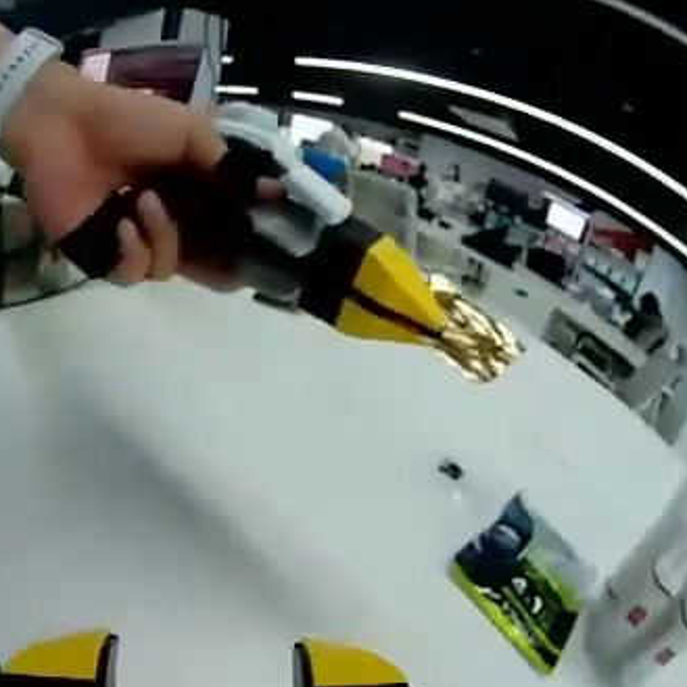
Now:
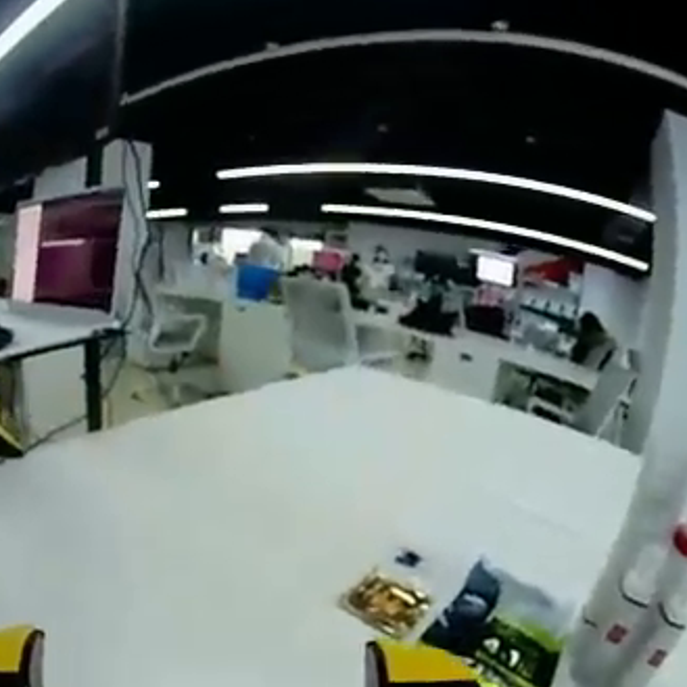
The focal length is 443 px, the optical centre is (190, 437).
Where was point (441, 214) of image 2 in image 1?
[522, 151]
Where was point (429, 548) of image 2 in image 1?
[472, 464]
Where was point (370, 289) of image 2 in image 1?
[436, 202]
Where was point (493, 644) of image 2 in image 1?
[521, 584]
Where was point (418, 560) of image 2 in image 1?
[461, 474]
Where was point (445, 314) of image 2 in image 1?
[508, 246]
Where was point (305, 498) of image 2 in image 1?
[355, 384]
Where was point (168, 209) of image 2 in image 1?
[238, 86]
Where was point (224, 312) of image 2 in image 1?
hidden
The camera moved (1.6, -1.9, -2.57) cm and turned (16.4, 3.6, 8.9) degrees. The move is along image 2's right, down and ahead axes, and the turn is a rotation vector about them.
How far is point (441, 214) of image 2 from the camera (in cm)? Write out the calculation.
Same point in image 1: (522, 151)
Lens distortion: too large to triangulate
Depth by eye ≈ 439.5 cm
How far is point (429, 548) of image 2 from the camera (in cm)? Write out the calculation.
Same point in image 1: (472, 464)
Lens distortion: too large to triangulate
Depth by eye ≈ 37.9 cm
